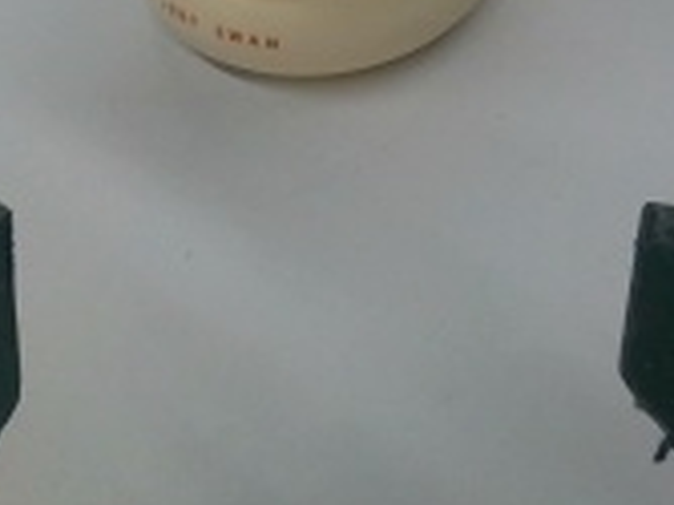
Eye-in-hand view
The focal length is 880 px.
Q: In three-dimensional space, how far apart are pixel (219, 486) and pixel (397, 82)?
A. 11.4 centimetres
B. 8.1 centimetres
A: A
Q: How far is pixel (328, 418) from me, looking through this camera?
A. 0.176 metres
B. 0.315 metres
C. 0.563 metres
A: A
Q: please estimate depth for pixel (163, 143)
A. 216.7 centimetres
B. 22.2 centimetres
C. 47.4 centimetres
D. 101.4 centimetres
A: B
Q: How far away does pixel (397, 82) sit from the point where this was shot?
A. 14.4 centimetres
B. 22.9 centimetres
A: B
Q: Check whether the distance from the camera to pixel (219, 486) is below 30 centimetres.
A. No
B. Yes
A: B
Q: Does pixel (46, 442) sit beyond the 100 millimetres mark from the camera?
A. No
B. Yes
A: B
